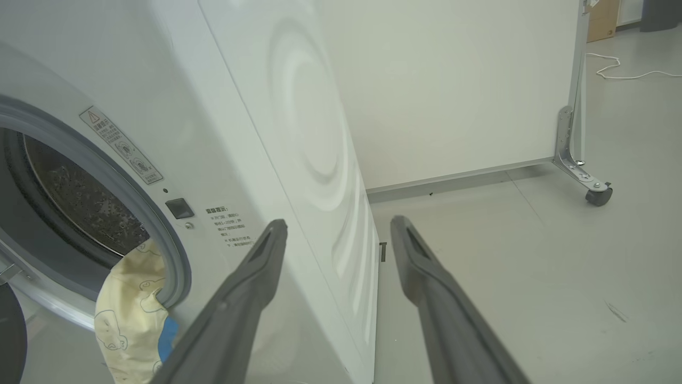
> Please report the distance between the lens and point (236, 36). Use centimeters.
23.8 centimeters
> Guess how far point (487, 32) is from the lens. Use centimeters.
65.0 centimeters
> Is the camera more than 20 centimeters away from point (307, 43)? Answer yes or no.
Yes
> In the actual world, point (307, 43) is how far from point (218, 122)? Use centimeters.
28.5 centimeters
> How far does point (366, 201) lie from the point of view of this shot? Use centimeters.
70.9 centimeters
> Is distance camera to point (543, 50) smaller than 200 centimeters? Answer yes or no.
Yes
